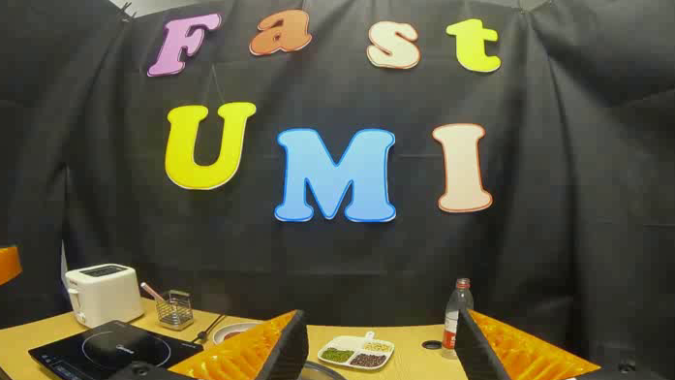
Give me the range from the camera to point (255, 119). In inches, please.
Roughly 37.6in.

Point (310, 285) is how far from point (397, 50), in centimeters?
About 91.7cm, straight-line.

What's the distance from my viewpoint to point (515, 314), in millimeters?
The depth is 779mm.

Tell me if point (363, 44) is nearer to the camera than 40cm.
no

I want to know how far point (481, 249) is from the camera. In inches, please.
Roughly 33.4in.

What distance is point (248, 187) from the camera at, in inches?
The camera is 36.5in from point (248, 187).

